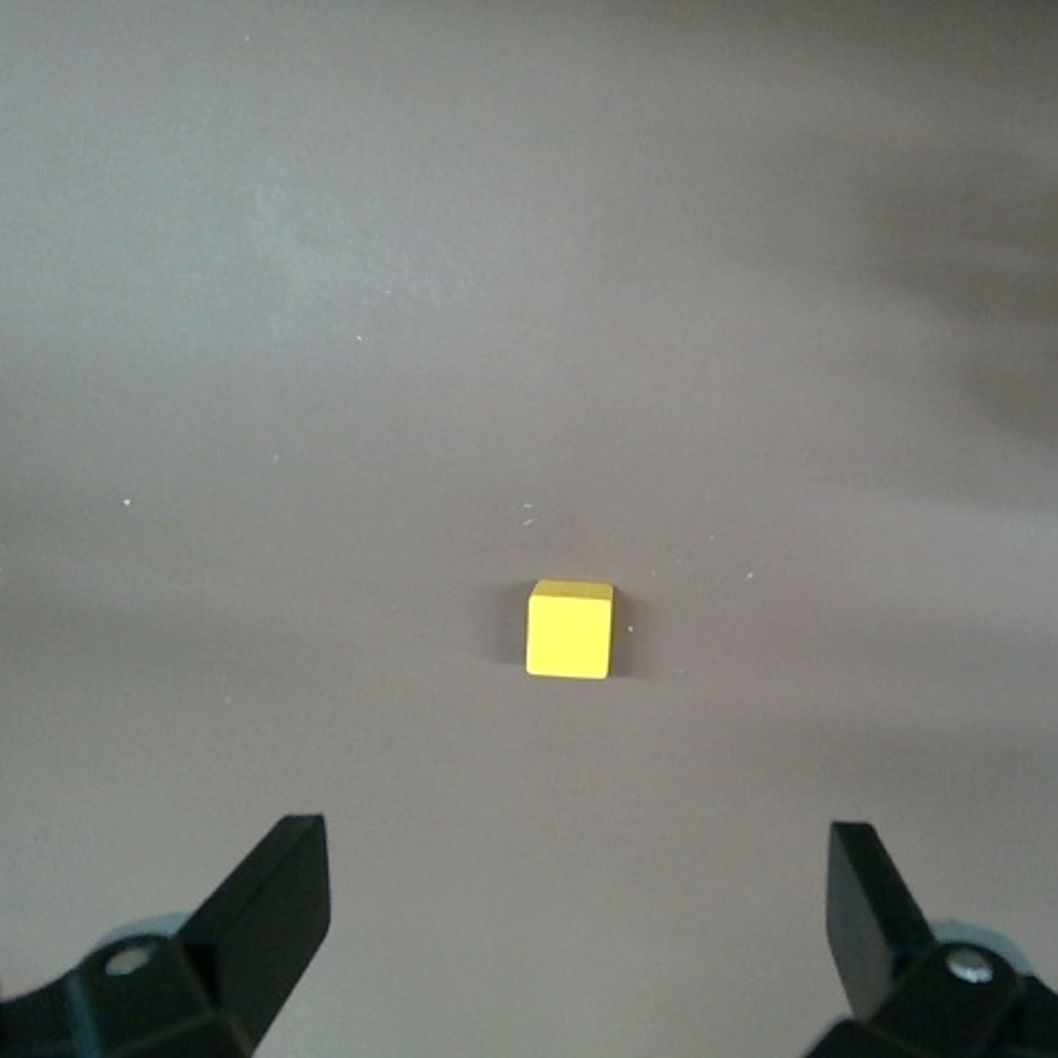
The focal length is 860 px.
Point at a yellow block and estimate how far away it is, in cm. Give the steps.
Pixel: (571, 611)
Opposite edges: (567, 677), (573, 583)
Size in the image = sqrt((573 - 567)^2 + (677 - 583)^2) = 94 px
Actual size: about 5.7 cm
Distance from the camera = focal length * actual size / size in the image = 860 * 5.7 / 94 = 52.1 cm
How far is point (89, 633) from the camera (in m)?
0.574
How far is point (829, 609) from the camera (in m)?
0.558
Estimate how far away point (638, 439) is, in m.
0.544
